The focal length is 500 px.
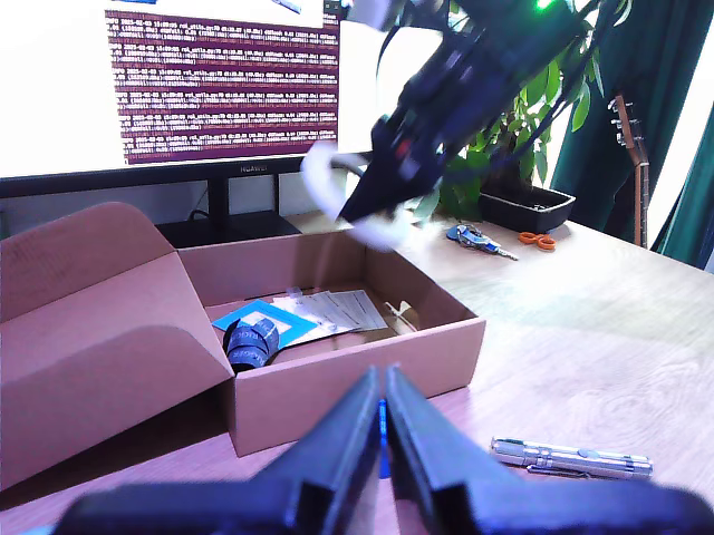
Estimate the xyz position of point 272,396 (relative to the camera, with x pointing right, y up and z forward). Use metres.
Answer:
(-0.063, -0.078, 0.329)

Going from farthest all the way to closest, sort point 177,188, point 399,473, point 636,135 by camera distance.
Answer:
point 636,135 > point 177,188 > point 399,473

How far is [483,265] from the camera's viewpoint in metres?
0.66

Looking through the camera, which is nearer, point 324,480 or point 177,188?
point 324,480

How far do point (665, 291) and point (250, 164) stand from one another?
53.5 centimetres

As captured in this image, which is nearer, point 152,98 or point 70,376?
point 70,376

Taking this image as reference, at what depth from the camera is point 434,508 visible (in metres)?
0.07

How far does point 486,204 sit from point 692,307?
321 mm

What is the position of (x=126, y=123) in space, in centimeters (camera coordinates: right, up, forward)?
(-22.1, 14.1, 46.3)

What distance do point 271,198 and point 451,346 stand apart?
0.44 metres

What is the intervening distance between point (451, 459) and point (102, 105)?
1.557 feet

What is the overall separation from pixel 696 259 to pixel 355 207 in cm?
121.6

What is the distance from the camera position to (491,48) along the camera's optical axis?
31.1 cm

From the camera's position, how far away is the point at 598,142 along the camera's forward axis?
106.7cm

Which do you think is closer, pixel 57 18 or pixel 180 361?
pixel 180 361

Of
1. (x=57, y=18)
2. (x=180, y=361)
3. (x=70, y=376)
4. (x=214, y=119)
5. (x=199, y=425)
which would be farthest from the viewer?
(x=214, y=119)

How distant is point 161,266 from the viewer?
0.44 metres

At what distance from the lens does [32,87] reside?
410 millimetres

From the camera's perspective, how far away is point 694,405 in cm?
44.4

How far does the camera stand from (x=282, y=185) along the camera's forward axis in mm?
743

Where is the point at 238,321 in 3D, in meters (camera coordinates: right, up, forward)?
(-0.112, -0.038, 0.430)

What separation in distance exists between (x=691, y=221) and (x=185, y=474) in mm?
1335

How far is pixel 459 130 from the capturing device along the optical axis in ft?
1.10
